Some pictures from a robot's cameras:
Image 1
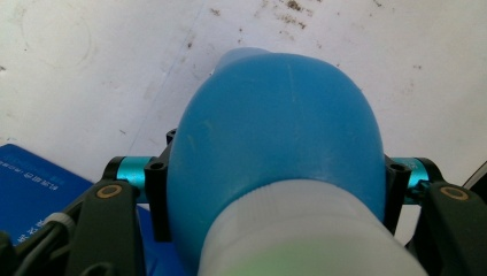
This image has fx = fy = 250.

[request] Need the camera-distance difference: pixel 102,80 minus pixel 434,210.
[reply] Something like 0.125 m.
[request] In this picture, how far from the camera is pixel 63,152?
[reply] That's 0.219 m.
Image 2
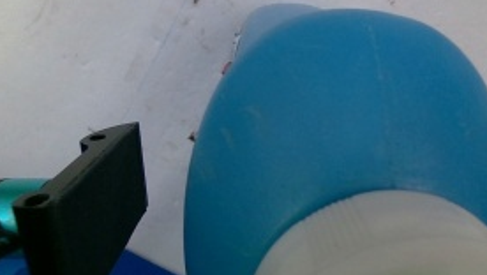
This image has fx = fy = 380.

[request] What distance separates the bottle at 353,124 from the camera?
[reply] 0.051 m, roughly.
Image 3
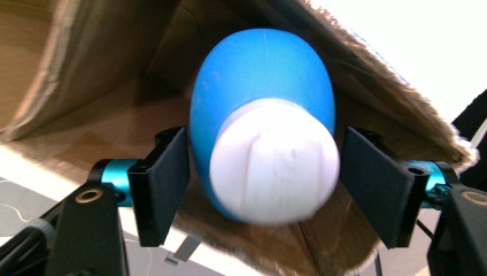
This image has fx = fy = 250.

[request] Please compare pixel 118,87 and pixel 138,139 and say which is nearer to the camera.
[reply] Pixel 138,139 is closest.
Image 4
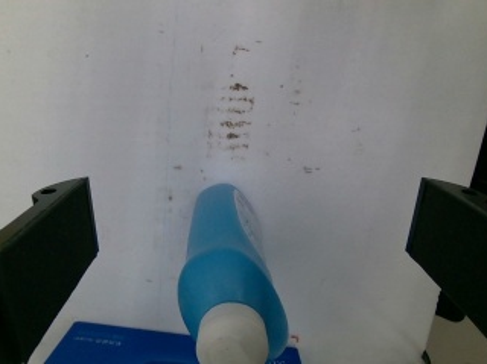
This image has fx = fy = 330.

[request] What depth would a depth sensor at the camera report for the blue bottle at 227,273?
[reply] Around 0.168 m.
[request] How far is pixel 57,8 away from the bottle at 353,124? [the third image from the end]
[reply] roughly 0.202 m
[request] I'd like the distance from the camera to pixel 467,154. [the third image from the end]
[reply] Approximately 0.051 m.
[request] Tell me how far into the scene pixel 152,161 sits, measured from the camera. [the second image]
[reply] Its depth is about 0.230 m.
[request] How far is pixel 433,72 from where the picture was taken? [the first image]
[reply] Approximately 0.212 m.
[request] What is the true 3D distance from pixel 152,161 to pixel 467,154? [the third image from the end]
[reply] It's about 0.198 m.
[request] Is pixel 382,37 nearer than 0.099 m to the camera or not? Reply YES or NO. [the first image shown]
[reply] NO.
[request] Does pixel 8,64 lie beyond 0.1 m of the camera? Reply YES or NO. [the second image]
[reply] YES.
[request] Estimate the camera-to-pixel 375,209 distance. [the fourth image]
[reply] 0.341 m from the camera.
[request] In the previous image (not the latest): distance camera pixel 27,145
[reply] Estimated at 0.090 m.
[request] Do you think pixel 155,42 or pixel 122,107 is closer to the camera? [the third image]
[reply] Pixel 122,107 is closer to the camera.
